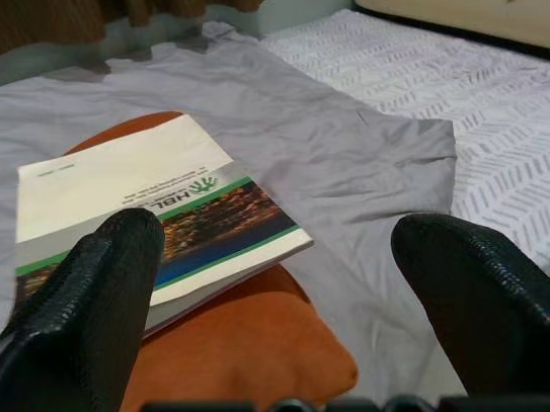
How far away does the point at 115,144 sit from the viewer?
467 millimetres

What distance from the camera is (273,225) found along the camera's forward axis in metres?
0.310

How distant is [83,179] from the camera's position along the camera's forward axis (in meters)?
0.409

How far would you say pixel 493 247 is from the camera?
7.6cm

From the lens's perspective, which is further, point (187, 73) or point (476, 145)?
point (187, 73)

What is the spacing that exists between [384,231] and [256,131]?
1.138 ft

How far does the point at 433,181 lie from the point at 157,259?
18.56 inches

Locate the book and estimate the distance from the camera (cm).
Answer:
(203, 215), 33.6 cm

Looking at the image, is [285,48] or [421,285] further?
[285,48]

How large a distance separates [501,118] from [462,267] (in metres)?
0.730

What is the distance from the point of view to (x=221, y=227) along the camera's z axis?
318mm

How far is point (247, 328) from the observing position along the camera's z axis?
0.866 ft

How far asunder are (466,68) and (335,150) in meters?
0.432

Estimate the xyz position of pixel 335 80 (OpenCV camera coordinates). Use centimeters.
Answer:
(13.1, -27.3, 89.5)

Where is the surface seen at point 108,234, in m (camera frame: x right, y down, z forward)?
(-0.033, 0.006, 0.080)

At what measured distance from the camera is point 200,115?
30.77 inches

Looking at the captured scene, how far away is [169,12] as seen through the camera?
3.297 feet
